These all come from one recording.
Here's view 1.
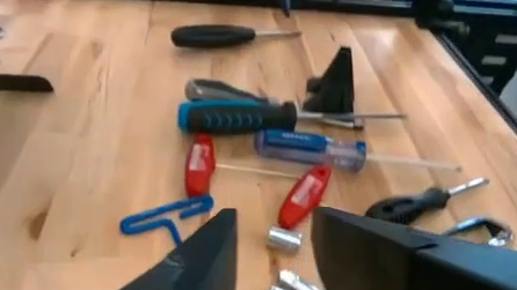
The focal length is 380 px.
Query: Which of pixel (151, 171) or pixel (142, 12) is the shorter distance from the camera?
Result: pixel (151, 171)
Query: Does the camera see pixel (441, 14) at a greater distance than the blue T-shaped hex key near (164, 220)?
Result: yes
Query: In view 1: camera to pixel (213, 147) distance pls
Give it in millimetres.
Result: about 368 millimetres
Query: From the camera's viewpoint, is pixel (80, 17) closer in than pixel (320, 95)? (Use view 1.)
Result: no
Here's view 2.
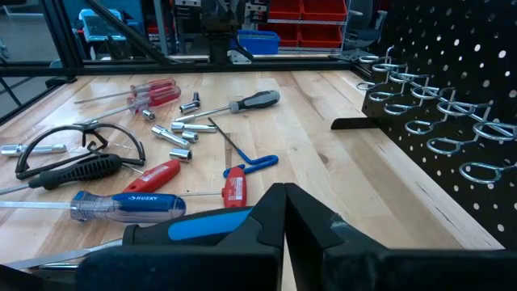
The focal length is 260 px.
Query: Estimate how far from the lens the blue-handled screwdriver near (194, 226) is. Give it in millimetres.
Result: about 222 millimetres
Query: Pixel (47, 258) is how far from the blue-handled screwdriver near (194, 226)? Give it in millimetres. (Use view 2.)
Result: about 131 millimetres
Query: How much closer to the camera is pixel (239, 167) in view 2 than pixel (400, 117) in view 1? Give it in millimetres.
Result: 113 millimetres
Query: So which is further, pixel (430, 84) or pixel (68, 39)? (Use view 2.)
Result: pixel (68, 39)
